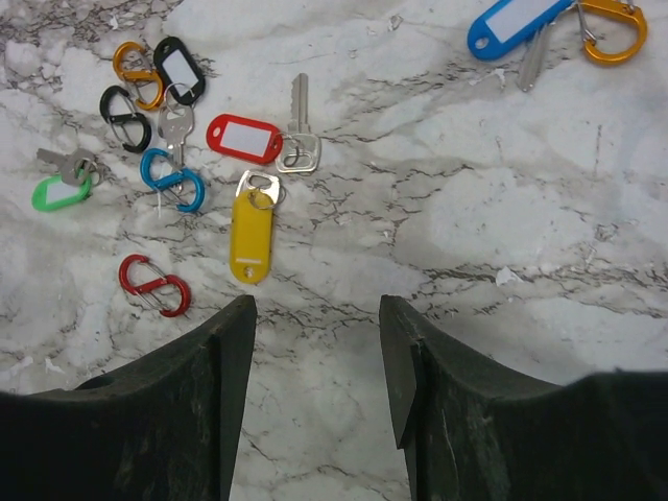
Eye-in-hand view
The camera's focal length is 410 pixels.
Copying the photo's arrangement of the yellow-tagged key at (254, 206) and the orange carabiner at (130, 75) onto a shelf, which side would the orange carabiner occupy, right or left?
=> Left
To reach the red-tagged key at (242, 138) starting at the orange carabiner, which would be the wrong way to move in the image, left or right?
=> Left
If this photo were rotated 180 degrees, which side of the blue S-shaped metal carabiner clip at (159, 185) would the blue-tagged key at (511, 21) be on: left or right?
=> Left
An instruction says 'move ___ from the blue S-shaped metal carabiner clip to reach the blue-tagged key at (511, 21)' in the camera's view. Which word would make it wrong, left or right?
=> Left
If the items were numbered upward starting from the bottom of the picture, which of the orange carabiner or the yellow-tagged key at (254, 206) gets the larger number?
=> The orange carabiner
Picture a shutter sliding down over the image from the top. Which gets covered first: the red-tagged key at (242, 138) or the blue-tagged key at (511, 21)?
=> The blue-tagged key
